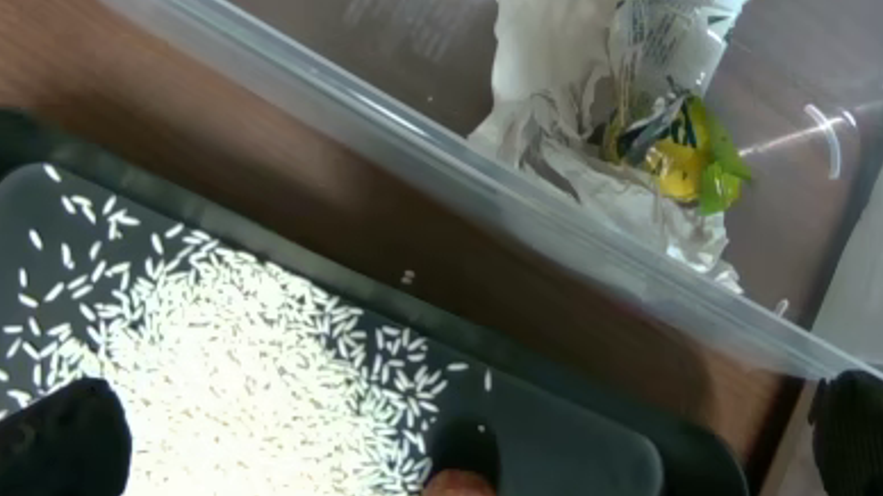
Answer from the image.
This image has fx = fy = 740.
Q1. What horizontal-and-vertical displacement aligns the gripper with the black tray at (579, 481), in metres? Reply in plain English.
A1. About 0.040m right and 0.141m down.

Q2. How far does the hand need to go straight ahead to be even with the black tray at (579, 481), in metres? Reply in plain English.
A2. 0.108m or so.

